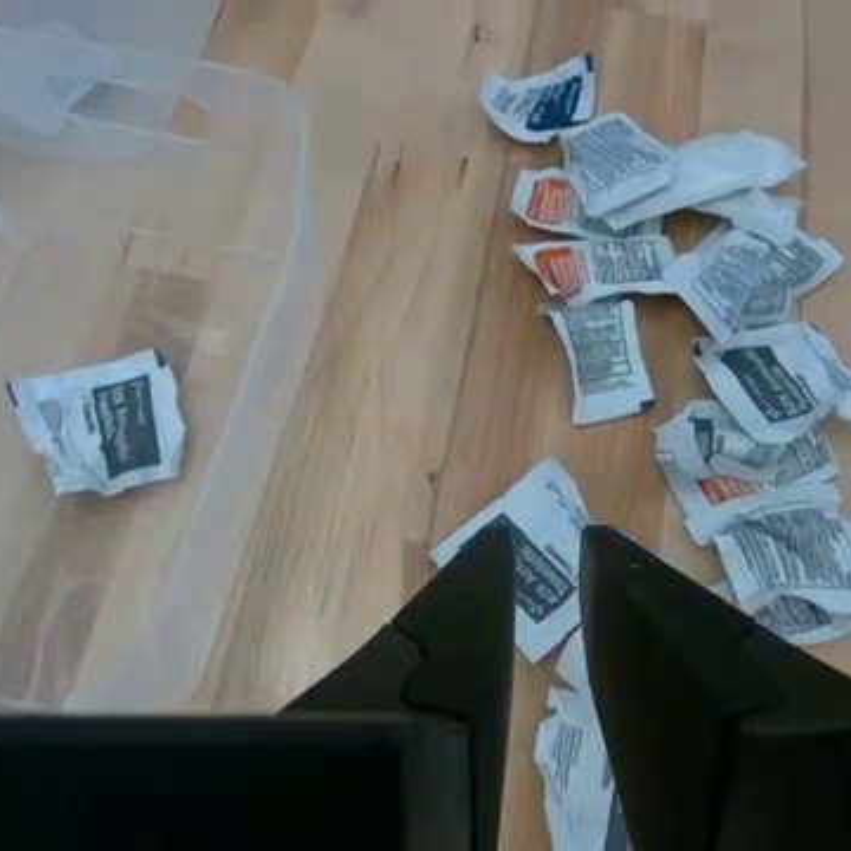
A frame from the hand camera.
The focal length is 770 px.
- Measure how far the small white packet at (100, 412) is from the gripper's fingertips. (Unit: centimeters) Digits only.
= 20.8
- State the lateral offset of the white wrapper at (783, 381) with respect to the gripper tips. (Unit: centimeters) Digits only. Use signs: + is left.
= -9.5
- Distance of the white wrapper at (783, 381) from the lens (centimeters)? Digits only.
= 26.6
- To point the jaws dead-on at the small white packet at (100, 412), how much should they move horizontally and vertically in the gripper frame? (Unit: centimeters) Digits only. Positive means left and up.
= [14.1, -2.7]
